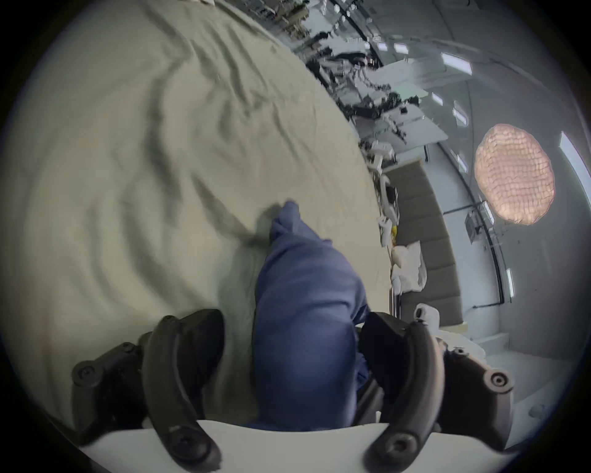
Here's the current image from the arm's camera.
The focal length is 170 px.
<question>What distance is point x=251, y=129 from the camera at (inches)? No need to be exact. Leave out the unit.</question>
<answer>7</answer>
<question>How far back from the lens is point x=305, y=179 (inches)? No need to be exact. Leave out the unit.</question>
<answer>9</answer>
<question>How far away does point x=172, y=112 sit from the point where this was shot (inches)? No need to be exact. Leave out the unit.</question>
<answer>4</answer>
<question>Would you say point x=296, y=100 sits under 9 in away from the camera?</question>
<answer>No.</answer>
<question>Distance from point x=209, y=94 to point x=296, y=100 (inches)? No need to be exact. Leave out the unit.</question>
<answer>10</answer>
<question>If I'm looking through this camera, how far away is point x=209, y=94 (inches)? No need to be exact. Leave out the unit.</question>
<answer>5</answer>
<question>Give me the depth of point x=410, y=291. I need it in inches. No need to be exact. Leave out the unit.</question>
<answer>31</answer>
